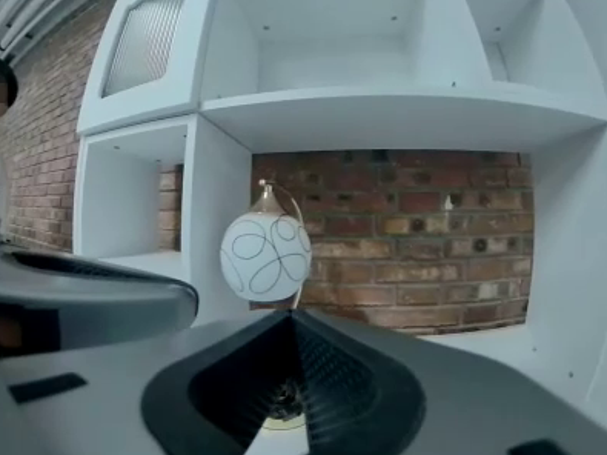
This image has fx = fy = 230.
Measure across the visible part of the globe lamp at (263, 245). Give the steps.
Real size ≈ 11.7 cm
Endpoints: (227, 230), (309, 264)
Size in the image = √((309 - 227)² + (264 - 230)²) = 89 px
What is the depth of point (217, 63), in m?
0.351
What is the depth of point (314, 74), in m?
0.532
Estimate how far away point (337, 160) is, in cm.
57.0
